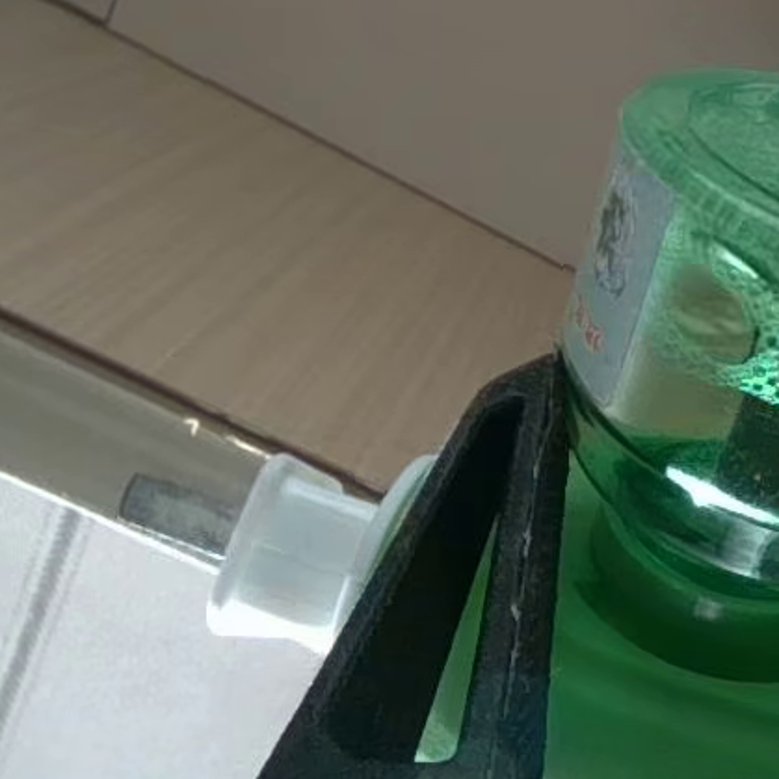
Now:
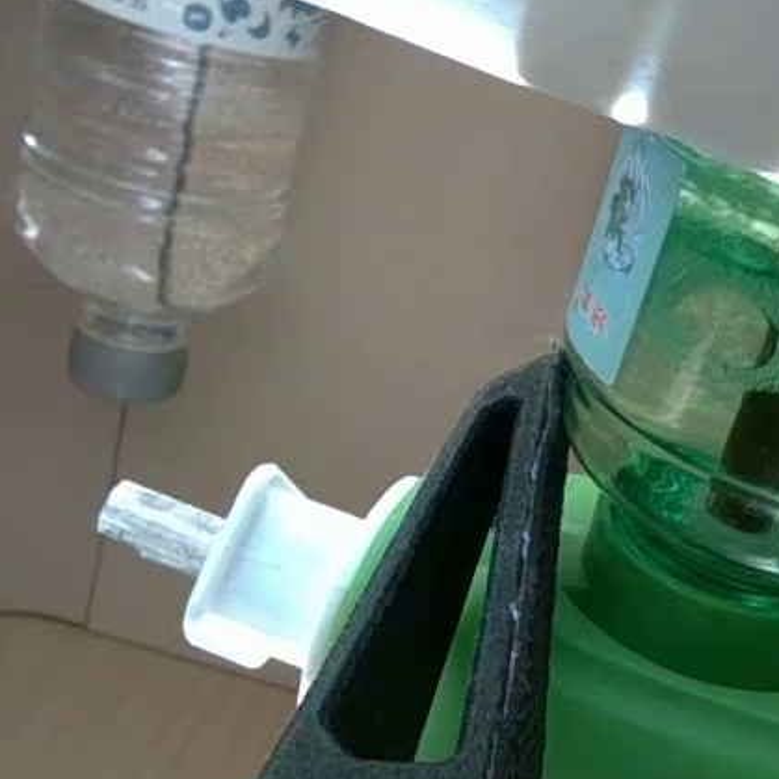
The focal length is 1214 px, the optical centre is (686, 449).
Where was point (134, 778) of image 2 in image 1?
[151, 157]
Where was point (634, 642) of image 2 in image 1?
moved
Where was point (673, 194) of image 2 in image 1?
moved
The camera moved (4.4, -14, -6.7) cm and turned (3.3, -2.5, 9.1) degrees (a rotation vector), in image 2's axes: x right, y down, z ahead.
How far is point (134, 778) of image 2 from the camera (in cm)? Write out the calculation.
In image 1: (151, 157)
Lens distortion: small
Corrected for the turn = (151, 157) rotated by (-3.3, 2.5, -9.1) degrees = (185, 316)
Parallax in y = 316 - 778 = -462 px
Pixels from centre = 316 - 449 = -133 px
Depth = (focal length × move down - pixels from centre × move ahead) / parallax = (1214 × (-14) - (-133) × (-6.7)) / (-462) = (-16996 - 891.1) / (-462) = -17887.1 / (-462) = 38.7 cm
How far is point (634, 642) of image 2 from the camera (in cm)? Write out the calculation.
In image 1: it moved, so can't triangulate
Estimated depth ≈ 11.6 cm
